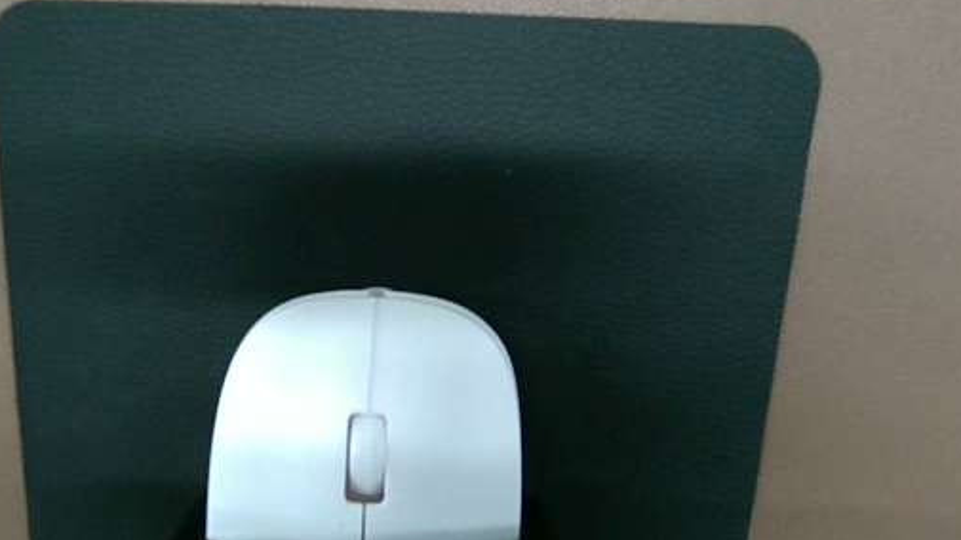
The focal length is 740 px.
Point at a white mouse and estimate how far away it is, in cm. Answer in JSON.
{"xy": [362, 520], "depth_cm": 12.8}
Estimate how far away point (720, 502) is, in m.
0.158
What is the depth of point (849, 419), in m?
0.155
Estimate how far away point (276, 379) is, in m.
0.131
